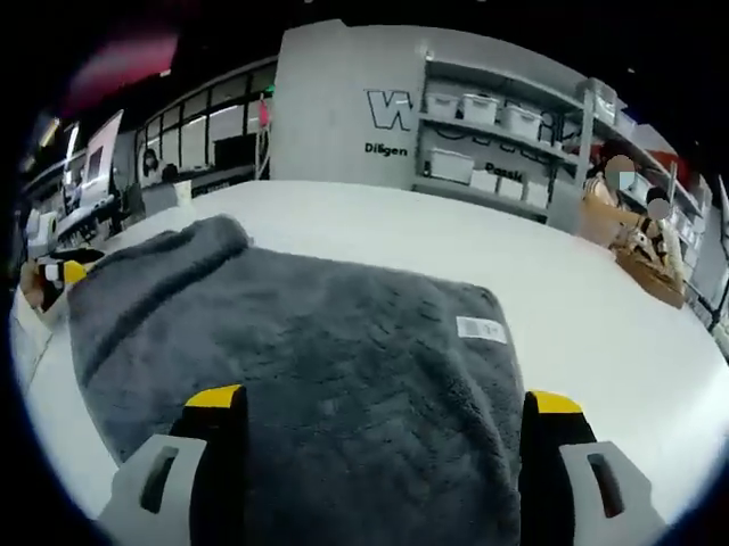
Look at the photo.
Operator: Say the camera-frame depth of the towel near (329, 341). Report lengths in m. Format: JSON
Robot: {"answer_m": 0.197}
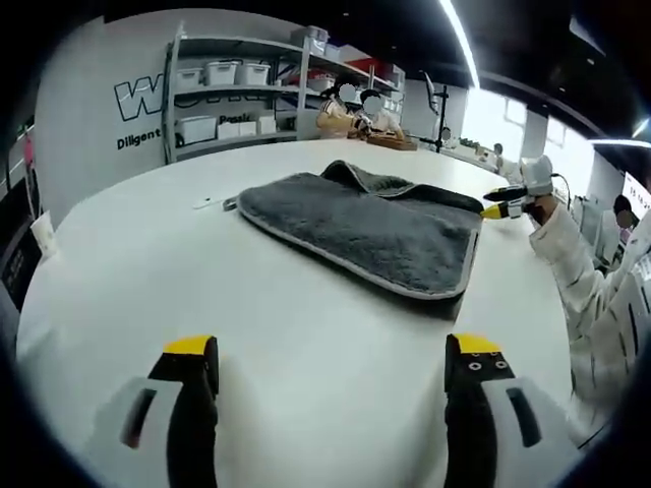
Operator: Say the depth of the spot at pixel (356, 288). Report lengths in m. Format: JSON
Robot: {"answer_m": 0.195}
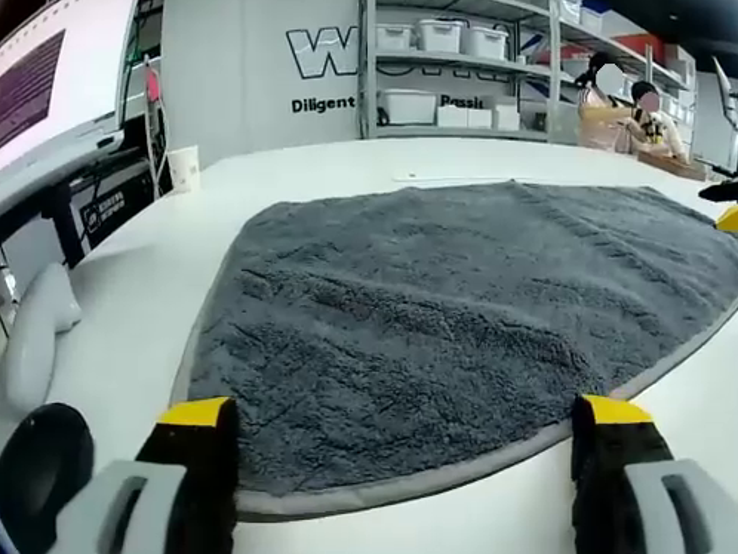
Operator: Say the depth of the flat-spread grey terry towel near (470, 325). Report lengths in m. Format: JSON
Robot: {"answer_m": 0.161}
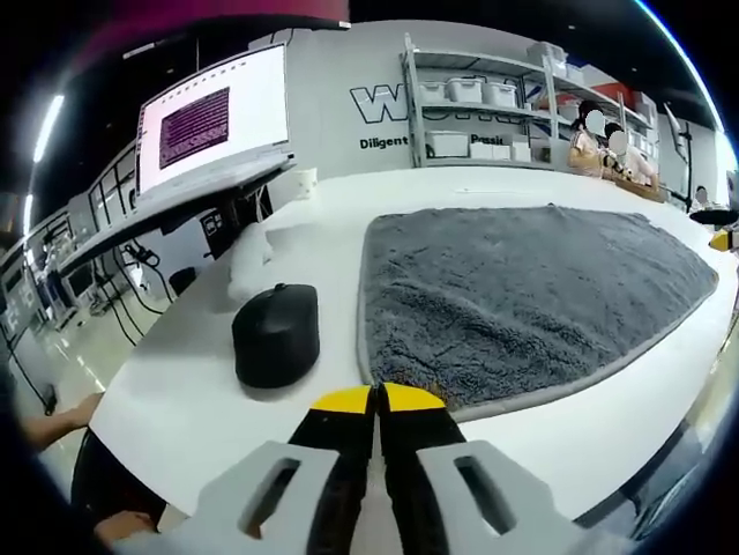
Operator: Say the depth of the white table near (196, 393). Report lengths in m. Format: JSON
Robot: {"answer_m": 0.125}
